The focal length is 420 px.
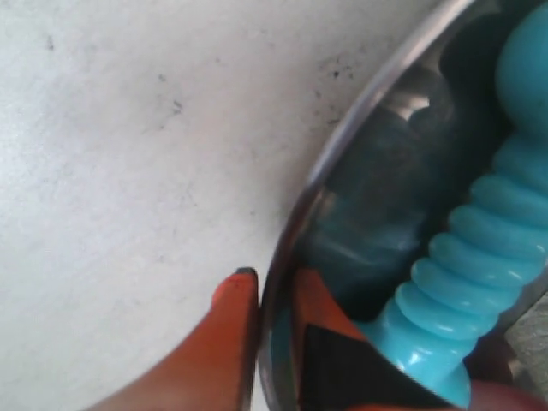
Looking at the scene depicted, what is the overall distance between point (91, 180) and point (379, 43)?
0.092m

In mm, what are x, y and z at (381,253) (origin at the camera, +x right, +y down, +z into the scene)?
(30, 19, 116)

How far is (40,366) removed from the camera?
0.156m

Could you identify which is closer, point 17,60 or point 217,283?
point 17,60

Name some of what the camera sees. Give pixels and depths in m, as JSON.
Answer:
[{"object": "bone", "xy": [479, 258], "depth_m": 0.091}]

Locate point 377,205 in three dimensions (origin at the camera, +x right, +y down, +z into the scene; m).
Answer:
(0.027, 0.005, 0.111)

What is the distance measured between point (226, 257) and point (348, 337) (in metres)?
0.073

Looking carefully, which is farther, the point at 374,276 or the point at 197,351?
the point at 374,276

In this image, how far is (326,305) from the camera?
3.68 inches

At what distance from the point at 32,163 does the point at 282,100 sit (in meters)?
0.072

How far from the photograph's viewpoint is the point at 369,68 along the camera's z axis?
122mm

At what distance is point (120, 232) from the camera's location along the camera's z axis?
134 millimetres

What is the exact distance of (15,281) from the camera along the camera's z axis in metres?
0.137

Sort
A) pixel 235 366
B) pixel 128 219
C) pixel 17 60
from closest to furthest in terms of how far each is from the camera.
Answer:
pixel 235 366
pixel 17 60
pixel 128 219

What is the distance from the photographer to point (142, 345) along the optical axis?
6.29 inches

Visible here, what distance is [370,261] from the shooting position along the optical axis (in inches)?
4.60

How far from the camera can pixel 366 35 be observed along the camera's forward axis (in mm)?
117

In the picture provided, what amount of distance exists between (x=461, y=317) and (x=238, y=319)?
0.051 meters
